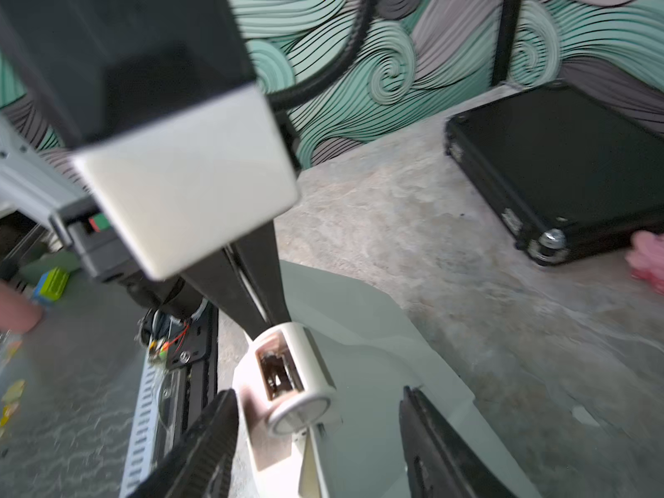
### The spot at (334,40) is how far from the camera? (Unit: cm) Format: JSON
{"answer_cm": 54.7}

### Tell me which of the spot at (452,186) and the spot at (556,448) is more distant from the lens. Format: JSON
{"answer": "spot at (452,186)"}

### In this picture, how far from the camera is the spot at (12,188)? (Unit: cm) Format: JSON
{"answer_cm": 27.1}

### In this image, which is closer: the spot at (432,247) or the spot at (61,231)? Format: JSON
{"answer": "spot at (61,231)"}

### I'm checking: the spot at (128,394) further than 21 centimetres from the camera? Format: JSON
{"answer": true}

